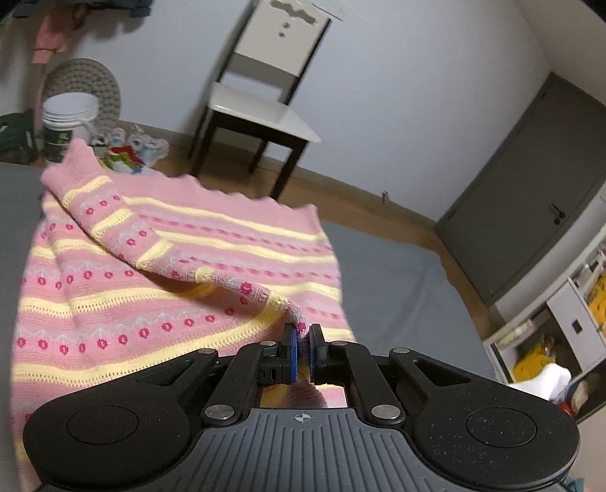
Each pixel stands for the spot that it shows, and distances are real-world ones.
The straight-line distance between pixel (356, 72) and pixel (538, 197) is 1.65 meters.
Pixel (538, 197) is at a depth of 1.58 meters.
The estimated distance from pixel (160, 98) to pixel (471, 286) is 2.46 meters.
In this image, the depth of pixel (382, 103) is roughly 1.39 meters.
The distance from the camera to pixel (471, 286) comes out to 2.03 meters.
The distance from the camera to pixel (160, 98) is 1.06 meters.
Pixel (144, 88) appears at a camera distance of 0.99 meters.
